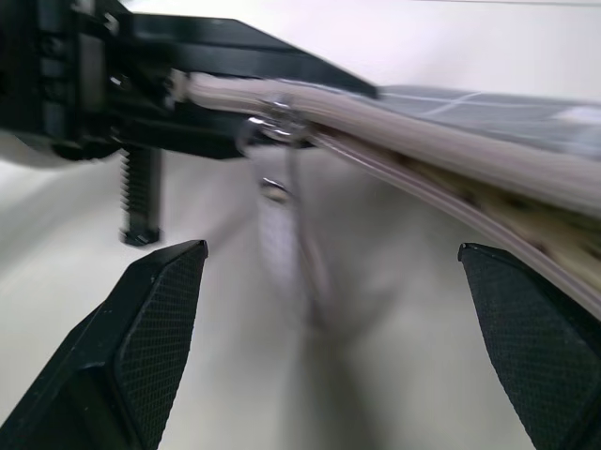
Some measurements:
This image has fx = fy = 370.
<question>From the camera's point of view, is the spot at pixel (222, 39) more than 7 cm away? Return a boolean.</question>
<answer>True</answer>
<question>Which of these two is further from the camera: the spot at pixel (281, 170), the spot at pixel (31, 247)?</question>
<answer>The spot at pixel (31, 247)</answer>
<question>What's the z-distance of the spot at pixel (191, 242) from the camera? I need it in cm.</question>
<answer>About 9.3 cm</answer>
<question>camera to the spot at pixel (546, 370) distance pls
I need it in cm.</question>
<answer>About 6.5 cm</answer>
<question>Report the depth value at the spot at pixel (132, 423). I need it in cm.</question>
<answer>About 6.1 cm</answer>
